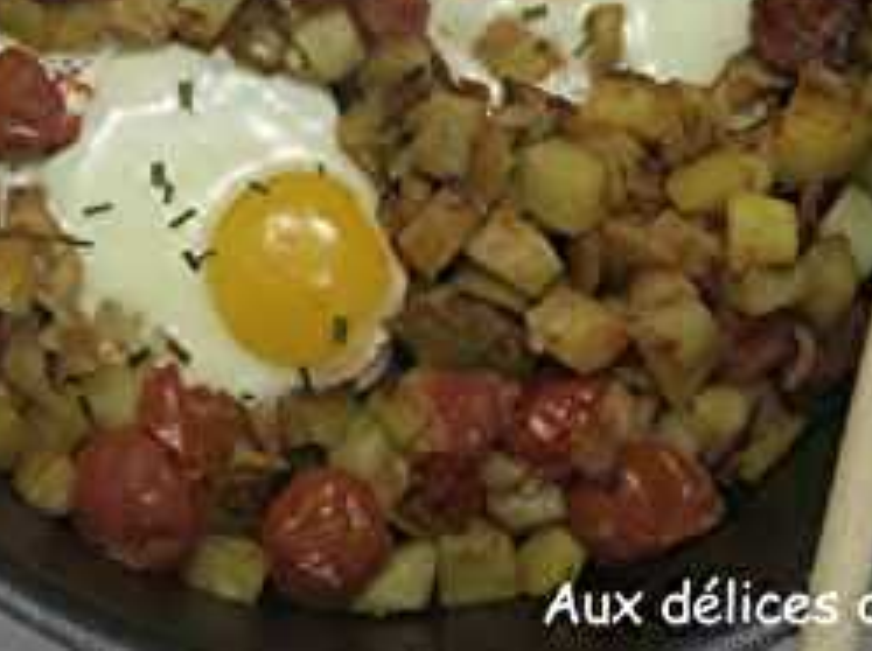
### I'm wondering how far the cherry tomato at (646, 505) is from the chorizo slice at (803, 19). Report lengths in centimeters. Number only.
11.0

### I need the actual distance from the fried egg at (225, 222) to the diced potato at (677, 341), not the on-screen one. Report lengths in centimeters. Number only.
9.7

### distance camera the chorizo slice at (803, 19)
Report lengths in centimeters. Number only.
71.5

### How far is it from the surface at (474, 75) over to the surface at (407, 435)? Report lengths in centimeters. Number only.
8.3

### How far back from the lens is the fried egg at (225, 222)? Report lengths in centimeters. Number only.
70.4

